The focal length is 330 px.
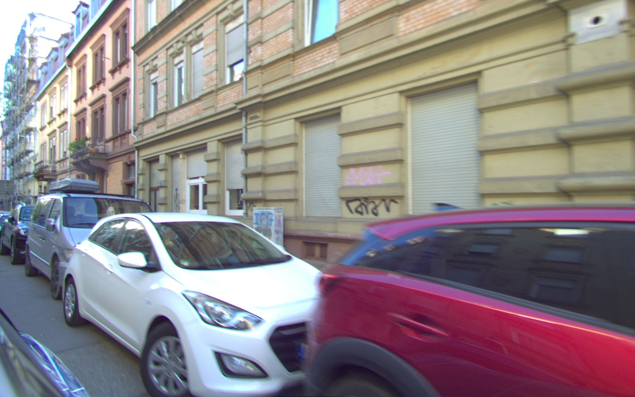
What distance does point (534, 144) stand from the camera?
4.77 metres

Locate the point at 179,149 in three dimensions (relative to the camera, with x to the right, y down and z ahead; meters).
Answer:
(-4.90, -1.71, 12.17)

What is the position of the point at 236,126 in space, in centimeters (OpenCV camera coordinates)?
(-227, -206, 985)

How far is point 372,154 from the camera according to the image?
6490mm

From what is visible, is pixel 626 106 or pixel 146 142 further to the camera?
pixel 146 142

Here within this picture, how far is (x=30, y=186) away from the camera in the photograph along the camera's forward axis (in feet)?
106

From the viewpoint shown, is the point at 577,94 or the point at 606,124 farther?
the point at 577,94

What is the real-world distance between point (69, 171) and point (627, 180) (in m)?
27.1

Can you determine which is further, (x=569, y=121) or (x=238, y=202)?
(x=238, y=202)

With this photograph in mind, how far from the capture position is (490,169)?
205 inches

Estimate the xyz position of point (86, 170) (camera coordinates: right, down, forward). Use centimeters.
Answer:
(-1320, -151, 1928)

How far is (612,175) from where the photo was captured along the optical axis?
4.09 m

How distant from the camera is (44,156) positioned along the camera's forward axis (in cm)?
2808

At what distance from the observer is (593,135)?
4.26 meters

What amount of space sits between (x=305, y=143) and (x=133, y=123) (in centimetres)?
1064

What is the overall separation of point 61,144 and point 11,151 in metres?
23.4

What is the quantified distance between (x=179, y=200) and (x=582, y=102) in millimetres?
12134

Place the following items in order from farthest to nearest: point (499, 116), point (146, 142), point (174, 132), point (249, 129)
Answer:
1. point (146, 142)
2. point (174, 132)
3. point (249, 129)
4. point (499, 116)

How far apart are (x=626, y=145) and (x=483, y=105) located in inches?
77.7

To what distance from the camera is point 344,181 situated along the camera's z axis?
7.04 metres

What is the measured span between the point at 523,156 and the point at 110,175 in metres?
18.2

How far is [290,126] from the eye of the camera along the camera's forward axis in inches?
321

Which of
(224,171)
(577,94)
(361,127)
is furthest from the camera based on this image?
(224,171)
